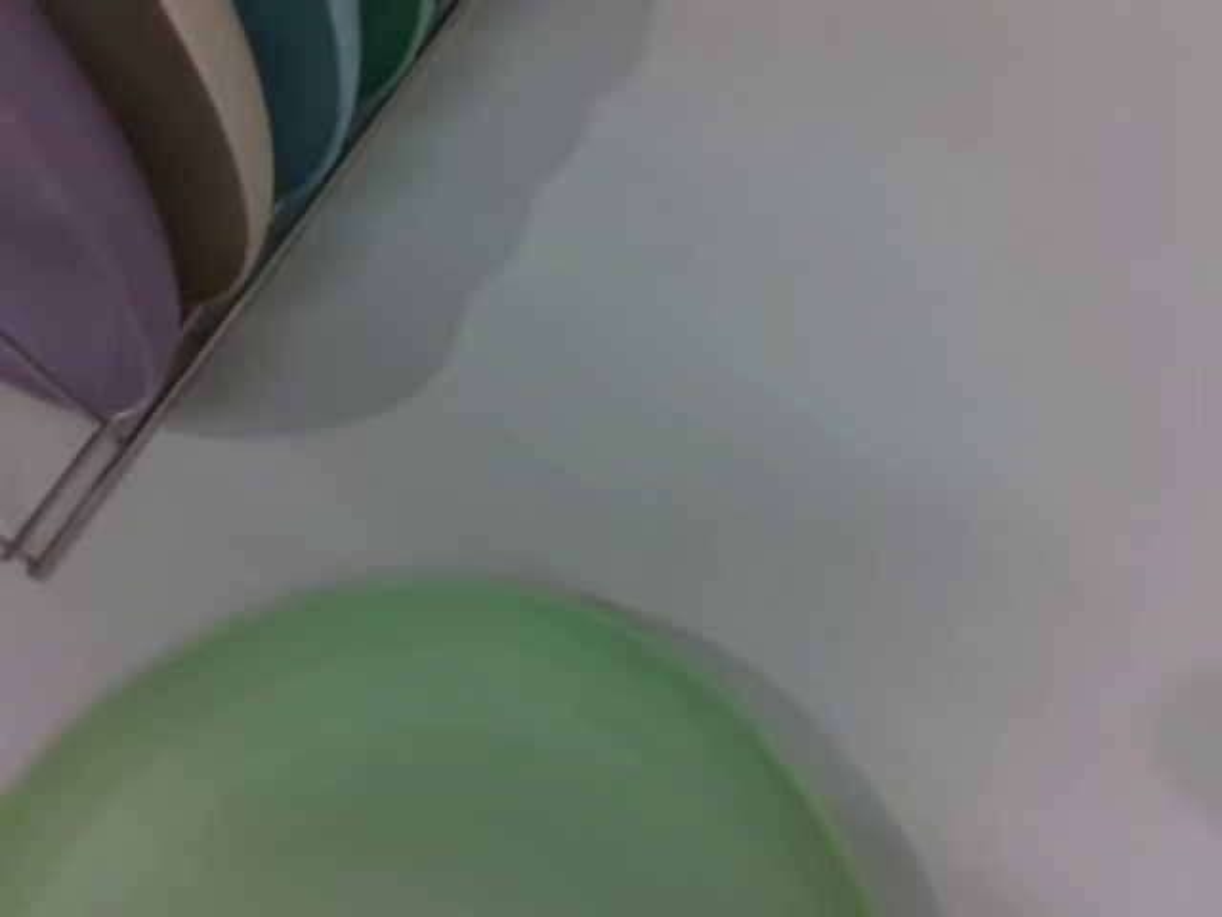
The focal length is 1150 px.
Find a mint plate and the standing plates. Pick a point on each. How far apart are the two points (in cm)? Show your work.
Mint plate: pixel (421, 765), depth ≈ 24.2 cm
Standing plates: pixel (172, 151), depth ≈ 22.9 cm
Offset across the image ≈ 13.3 cm
Depth offset = 24.2 - 22.9 = 1.3 cm
Straight-line distance = √(offset across the image² + depth offset²) = √(13.3² + 1.3²) = 13.4 cm
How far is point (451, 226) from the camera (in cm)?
31.8
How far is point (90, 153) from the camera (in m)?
0.206
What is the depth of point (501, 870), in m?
0.231
